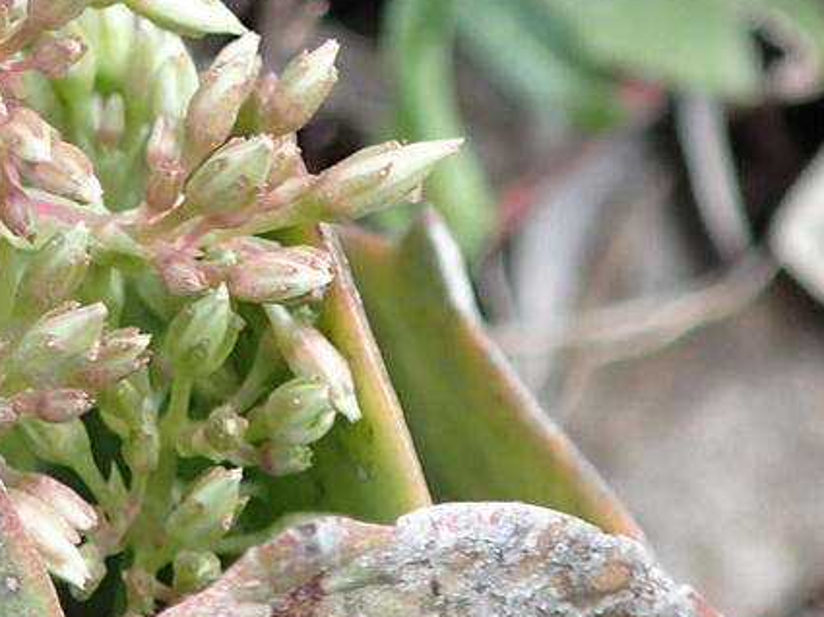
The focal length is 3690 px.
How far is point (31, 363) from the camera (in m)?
0.260
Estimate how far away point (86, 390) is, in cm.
26.5
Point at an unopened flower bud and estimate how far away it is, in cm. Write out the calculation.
Location: (377, 177)
Opposite edges: (313, 204), (460, 140)
Size in the image = sqrt((460 - 313)^2 + (204 - 140)^2) = 160 px
Physical size: about 1.2 cm
Distance from the camera = focal length * physical size / size in the image = 3690 * 1.2 / 160 = 27.7 cm
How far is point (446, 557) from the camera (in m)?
0.251
